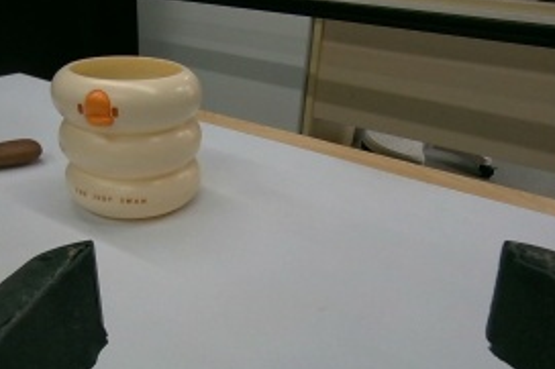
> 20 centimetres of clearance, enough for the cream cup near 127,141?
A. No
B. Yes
B.
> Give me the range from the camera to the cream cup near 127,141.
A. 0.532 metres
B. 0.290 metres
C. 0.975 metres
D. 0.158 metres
B.
